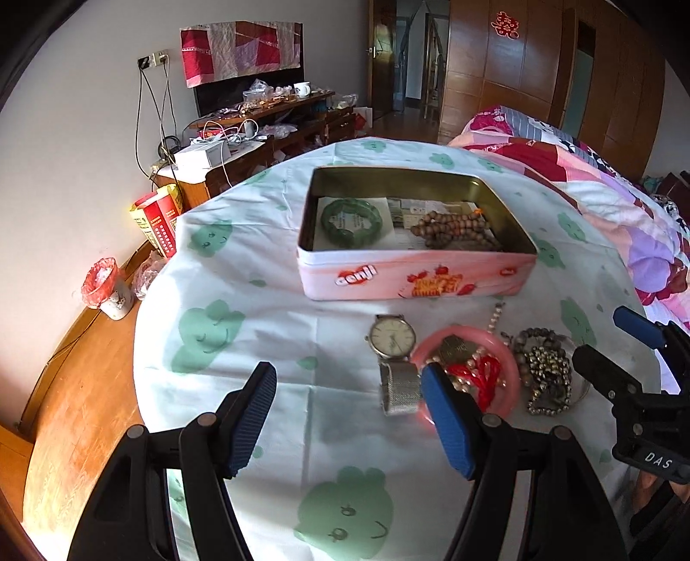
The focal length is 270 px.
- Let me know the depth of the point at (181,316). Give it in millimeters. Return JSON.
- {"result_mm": 169}
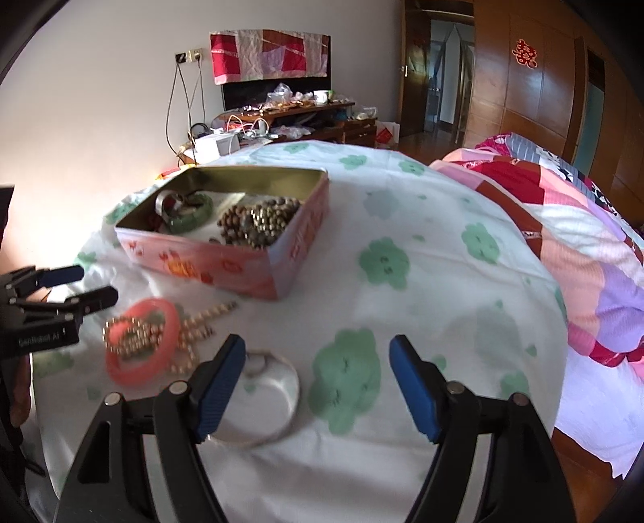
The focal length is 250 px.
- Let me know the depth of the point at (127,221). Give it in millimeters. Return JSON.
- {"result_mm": 209}
